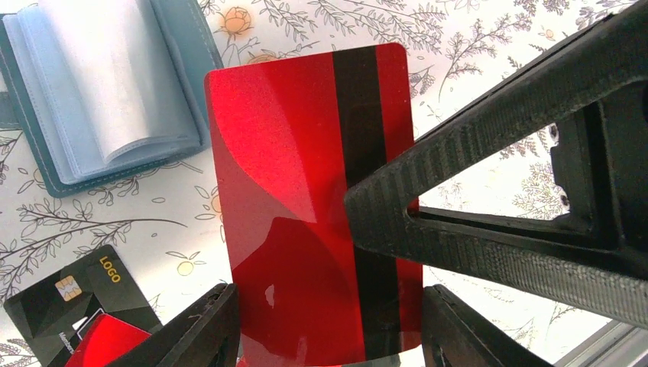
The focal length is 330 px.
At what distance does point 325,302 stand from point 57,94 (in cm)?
18.0

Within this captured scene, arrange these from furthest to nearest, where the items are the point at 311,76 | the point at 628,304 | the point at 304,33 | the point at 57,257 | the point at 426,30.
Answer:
the point at 426,30 > the point at 304,33 > the point at 57,257 > the point at 311,76 > the point at 628,304

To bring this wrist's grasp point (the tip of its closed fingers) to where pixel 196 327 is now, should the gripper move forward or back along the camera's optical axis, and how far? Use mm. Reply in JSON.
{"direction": "back", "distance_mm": 28}

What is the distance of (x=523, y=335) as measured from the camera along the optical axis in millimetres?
241

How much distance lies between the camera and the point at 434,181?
0.074 metres

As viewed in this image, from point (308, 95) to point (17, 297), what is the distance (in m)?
0.188

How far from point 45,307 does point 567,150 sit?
234 mm

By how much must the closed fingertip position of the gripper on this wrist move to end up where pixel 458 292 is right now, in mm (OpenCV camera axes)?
(92, 43, 137)

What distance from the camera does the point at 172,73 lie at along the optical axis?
190mm

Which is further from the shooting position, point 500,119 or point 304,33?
point 304,33

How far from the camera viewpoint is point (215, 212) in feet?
0.644

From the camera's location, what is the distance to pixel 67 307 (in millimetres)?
170

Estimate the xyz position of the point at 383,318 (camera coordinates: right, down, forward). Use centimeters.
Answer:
(1.6, 3.8, 9.1)

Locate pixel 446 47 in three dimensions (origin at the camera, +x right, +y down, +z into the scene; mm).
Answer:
(95, -106, 258)

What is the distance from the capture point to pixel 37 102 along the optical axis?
6.72 inches

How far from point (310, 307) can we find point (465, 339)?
4.3 cm

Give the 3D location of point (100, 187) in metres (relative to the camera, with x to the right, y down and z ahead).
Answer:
(-0.125, 0.003, 0.182)

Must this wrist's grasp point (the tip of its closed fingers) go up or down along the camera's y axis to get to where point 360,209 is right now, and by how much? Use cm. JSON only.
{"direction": "up", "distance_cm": 2.8}

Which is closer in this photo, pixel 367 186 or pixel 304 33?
pixel 367 186

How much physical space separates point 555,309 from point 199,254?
263mm

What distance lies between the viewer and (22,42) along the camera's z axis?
172mm

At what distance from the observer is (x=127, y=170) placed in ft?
0.602

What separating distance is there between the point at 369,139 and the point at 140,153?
0.142m

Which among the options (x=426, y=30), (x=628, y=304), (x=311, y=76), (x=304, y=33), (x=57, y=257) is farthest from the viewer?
(x=426, y=30)

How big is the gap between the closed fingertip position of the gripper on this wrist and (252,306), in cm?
2.3

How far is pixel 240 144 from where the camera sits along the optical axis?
90 millimetres

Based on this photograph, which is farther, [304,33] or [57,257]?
[304,33]
